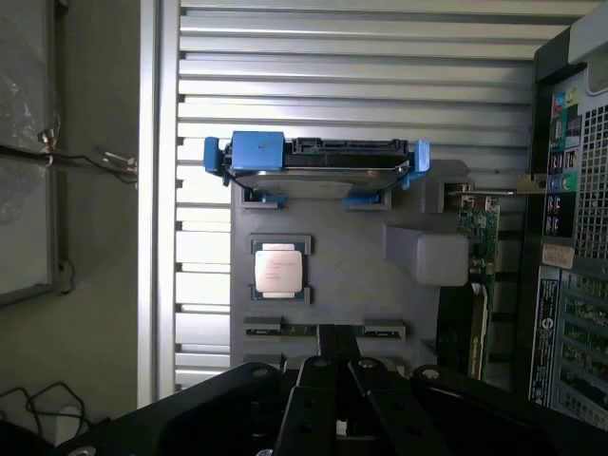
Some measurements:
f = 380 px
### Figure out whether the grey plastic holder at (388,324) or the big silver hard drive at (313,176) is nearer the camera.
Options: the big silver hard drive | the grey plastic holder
the big silver hard drive

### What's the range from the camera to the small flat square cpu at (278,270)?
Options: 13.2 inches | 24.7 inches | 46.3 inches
13.2 inches

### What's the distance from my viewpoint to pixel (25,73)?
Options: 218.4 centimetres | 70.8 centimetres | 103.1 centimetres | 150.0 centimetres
103.1 centimetres

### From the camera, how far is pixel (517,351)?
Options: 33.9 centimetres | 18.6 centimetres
33.9 centimetres

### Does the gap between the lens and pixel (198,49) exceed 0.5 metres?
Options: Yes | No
No

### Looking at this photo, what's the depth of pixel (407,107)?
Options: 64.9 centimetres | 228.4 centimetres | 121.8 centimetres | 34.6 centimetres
34.6 centimetres

